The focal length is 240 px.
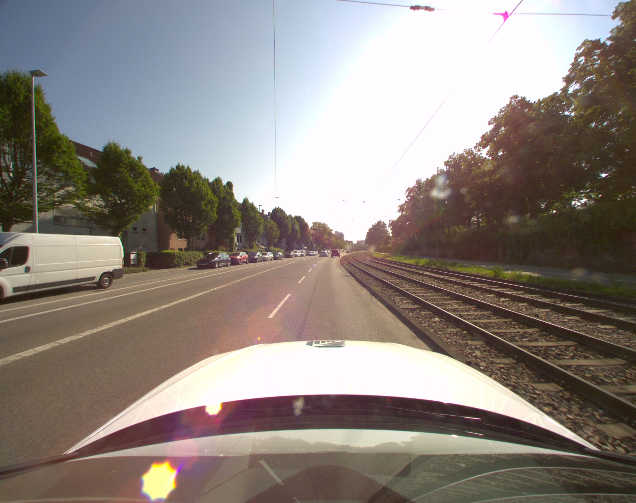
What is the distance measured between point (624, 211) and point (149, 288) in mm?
21448

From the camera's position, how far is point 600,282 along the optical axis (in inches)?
294

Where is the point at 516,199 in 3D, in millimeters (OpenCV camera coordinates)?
(16985, -4375, 20790)

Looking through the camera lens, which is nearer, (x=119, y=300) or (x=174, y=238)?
(x=119, y=300)

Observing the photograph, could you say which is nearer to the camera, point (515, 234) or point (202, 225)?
point (515, 234)

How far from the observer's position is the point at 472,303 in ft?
22.6

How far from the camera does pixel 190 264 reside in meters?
25.0

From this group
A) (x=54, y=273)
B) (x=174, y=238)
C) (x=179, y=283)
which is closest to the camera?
(x=54, y=273)

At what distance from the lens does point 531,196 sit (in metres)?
20.6

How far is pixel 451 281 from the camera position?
1082 centimetres

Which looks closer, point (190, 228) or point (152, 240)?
point (190, 228)

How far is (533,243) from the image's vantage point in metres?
16.1

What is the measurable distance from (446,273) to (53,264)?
18571 mm

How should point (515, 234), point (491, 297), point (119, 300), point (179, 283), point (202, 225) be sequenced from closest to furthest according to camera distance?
point (491, 297), point (119, 300), point (179, 283), point (515, 234), point (202, 225)

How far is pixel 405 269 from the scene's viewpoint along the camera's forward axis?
1713cm

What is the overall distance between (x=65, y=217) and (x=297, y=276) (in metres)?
19.7

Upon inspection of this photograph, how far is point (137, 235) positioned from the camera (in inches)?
1026

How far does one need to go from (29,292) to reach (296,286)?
9.49m

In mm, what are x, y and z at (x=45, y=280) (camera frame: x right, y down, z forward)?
(-10397, 1141, 8944)

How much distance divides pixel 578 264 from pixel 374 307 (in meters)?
14.3

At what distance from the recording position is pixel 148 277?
51.8ft

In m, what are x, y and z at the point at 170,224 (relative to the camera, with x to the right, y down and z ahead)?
(-16.35, -2.68, 25.56)

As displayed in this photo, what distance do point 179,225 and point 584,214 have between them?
102ft
